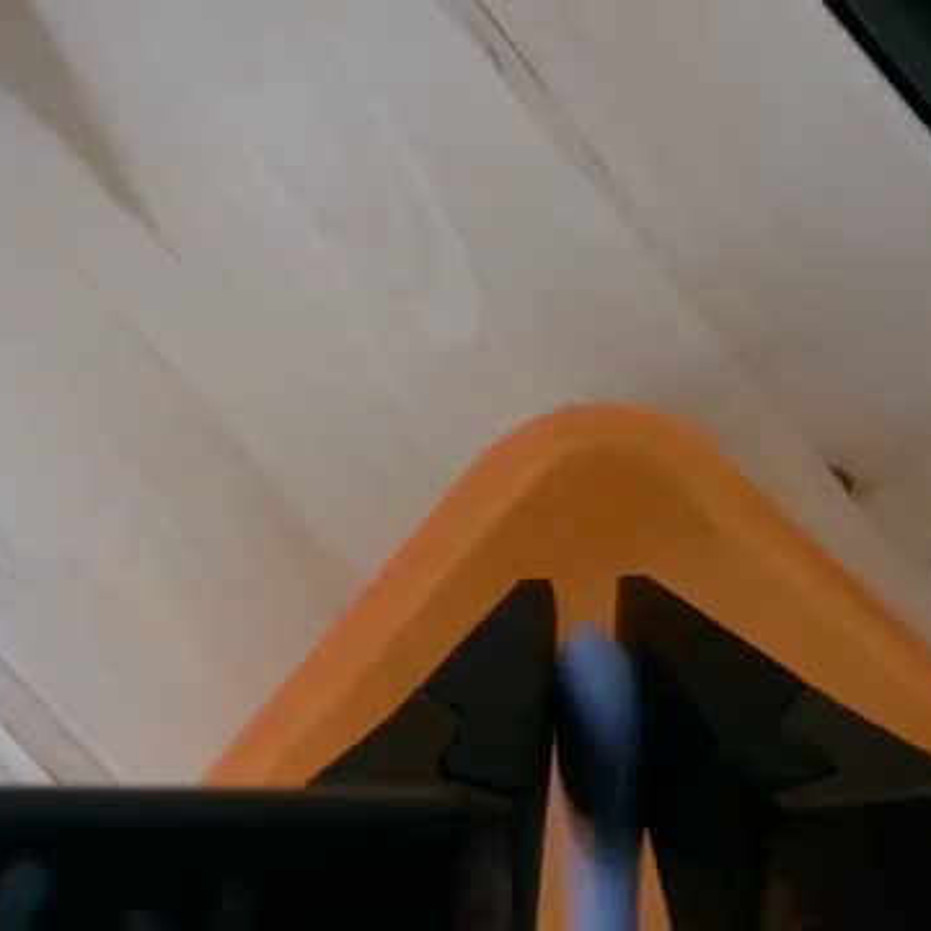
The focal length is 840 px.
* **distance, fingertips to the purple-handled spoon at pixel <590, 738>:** 27 millimetres.
